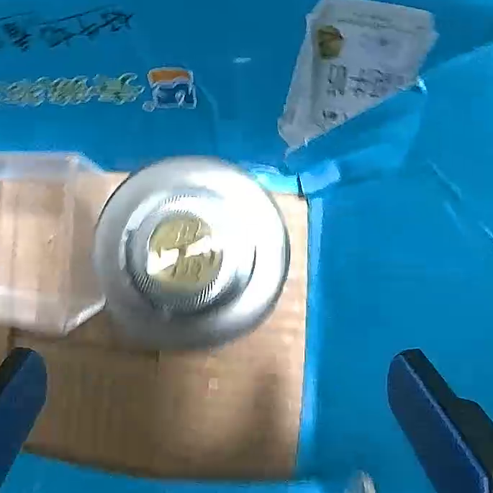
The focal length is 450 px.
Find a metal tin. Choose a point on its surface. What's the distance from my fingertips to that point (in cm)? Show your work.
Where the fingertips would meet: at (218, 351), depth ≈ 12.9 cm
Metal tin: at (192, 245), depth ≈ 14.3 cm
Ahead = object depth - fingertip depth = 14.3 - 12.9 = 1.4 cm
Right of the fingertips ≈ -0.8 cm
Down from the fingertips ≈ -3.1 cm
Straight-line distance = √(ahead² + right² + down²) = √(1.4² + (-0.8)² + (-3.1)²) = 3.5 cm
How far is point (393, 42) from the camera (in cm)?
11.6
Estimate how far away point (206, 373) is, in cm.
19.4
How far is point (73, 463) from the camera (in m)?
0.20
